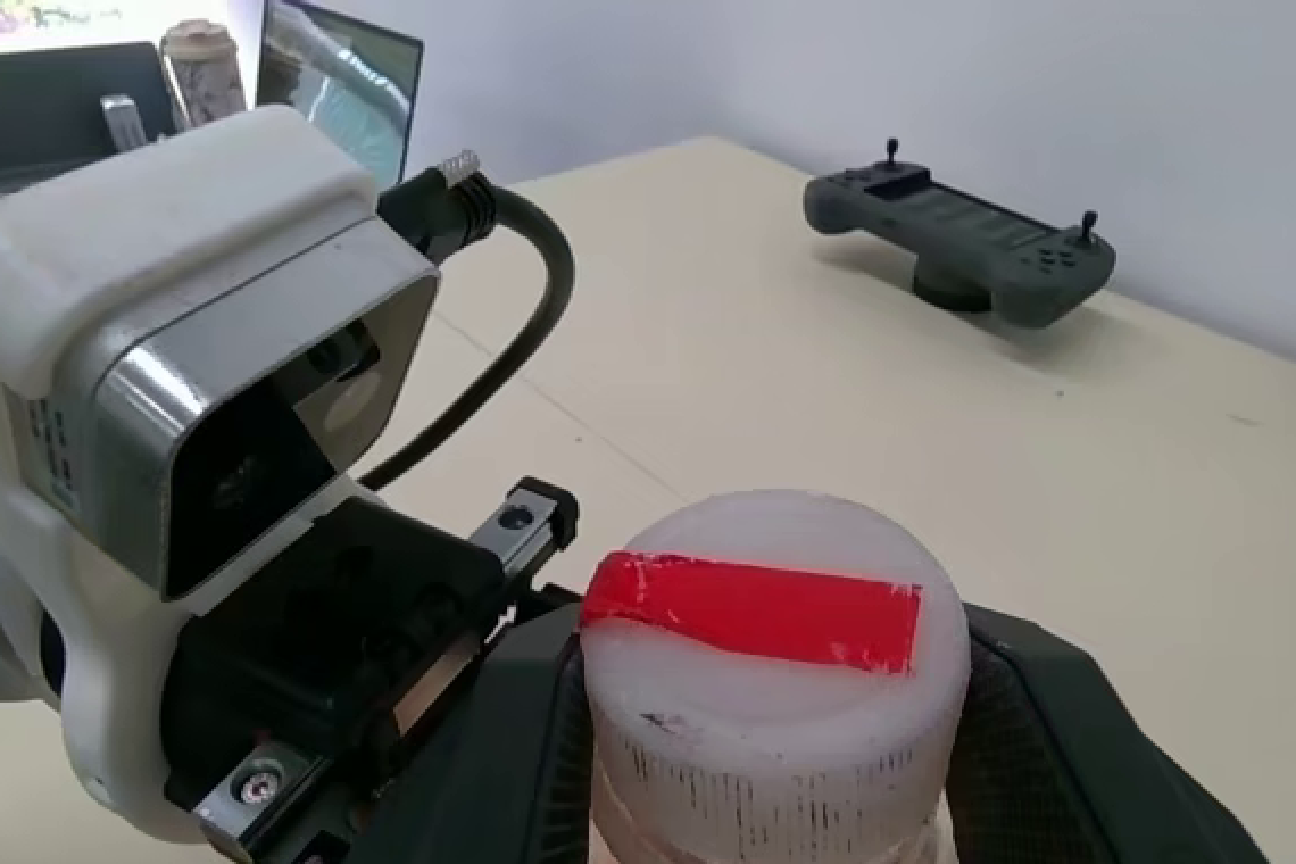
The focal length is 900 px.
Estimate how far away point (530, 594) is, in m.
0.16
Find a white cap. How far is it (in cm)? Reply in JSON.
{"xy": [753, 671], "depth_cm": 8.3}
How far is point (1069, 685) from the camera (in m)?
0.07
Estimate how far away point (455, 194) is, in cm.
13.6
